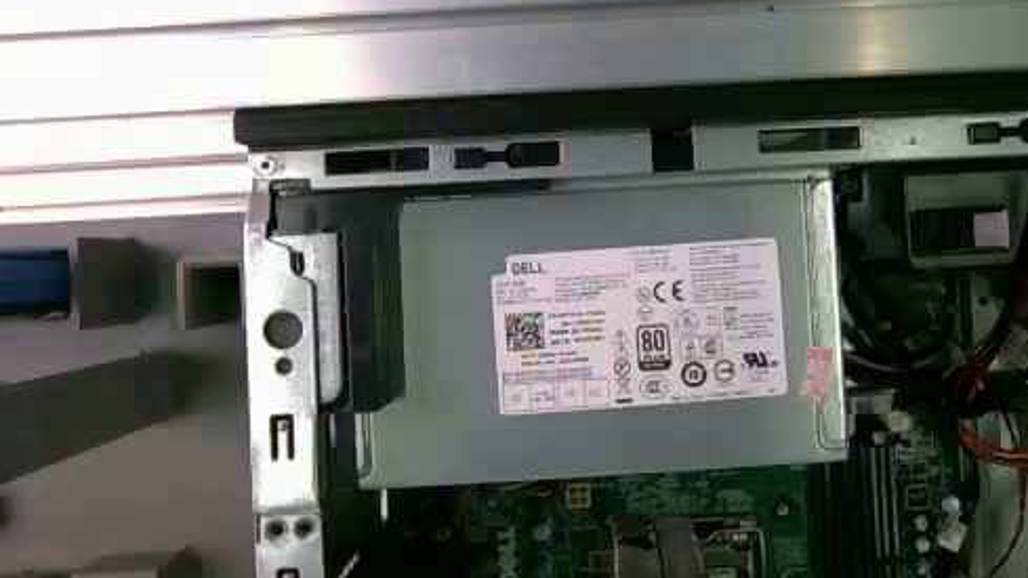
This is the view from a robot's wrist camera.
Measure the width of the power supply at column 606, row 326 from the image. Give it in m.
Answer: Probably around 0.076 m.
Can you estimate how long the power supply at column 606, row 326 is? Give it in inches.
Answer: That's around 4.6 in.
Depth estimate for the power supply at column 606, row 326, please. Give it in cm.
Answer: 22.3 cm, roughly.
